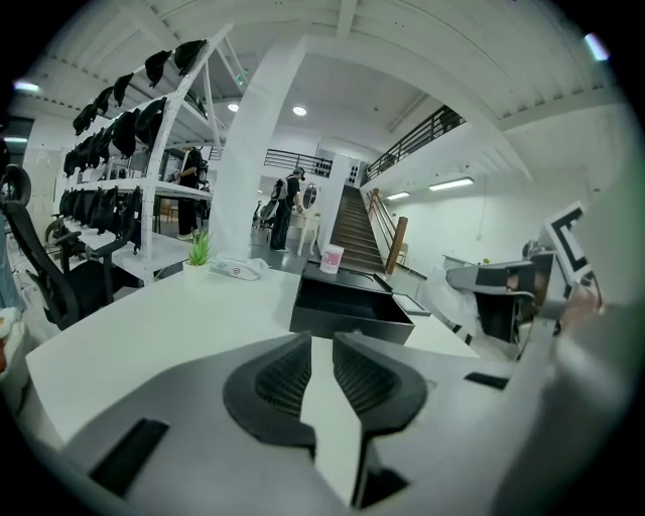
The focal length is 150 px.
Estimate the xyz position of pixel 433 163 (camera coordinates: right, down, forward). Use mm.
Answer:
(2420, -2041, 2551)

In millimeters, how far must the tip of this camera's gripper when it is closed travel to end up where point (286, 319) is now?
213

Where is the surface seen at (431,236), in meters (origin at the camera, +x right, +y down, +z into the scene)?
(2.881, -0.561, 3.478)

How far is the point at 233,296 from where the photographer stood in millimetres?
318

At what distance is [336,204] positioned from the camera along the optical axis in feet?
9.456

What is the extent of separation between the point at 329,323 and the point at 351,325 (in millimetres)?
40

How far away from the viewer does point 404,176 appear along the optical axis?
3496mm

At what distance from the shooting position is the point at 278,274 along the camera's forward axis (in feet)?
1.664

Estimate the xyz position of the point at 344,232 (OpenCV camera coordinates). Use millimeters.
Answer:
(554, -641, 3776)

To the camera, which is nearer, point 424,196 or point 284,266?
point 284,266

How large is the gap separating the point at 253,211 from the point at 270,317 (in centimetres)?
101.9

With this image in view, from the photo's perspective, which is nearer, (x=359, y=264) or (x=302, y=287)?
(x=302, y=287)

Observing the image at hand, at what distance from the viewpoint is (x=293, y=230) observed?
3.712 meters

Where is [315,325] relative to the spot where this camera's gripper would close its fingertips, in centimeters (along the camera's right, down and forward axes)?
(-1.9, 6.6, 14.6)

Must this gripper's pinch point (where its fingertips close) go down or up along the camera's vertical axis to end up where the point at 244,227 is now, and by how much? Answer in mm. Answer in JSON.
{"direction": "up", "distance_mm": 274}

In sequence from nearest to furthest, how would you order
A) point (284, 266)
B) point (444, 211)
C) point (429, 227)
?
1. point (284, 266)
2. point (444, 211)
3. point (429, 227)

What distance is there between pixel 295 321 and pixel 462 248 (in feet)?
12.667

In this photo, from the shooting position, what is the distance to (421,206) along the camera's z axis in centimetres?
396.0

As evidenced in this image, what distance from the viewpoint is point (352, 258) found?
10.797ft

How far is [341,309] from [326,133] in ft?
22.633

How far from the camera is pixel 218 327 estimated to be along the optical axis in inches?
8.64

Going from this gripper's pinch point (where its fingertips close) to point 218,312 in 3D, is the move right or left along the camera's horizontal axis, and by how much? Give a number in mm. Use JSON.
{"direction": "left", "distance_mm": 209}

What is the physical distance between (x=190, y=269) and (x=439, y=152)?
3825mm

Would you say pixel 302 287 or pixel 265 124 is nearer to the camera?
pixel 302 287

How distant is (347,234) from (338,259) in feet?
11.292

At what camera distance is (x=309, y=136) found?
510.3 cm

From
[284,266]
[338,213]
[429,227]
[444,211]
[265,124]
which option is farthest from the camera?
[429,227]
